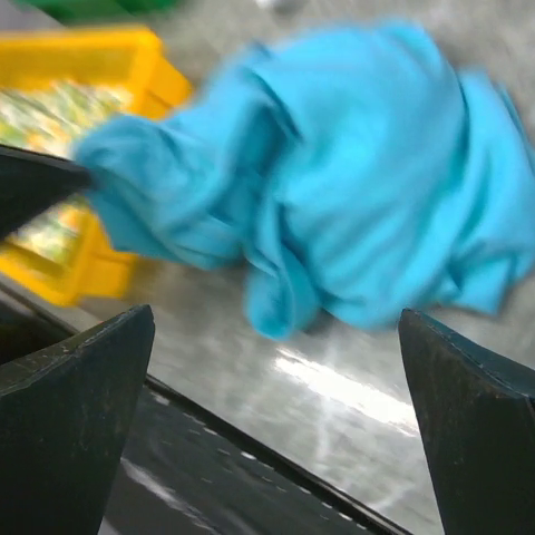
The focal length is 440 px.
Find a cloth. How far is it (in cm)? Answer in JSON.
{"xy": [376, 181], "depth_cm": 23.6}
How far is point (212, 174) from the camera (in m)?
0.270
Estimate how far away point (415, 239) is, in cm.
24.1
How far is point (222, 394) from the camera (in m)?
0.339
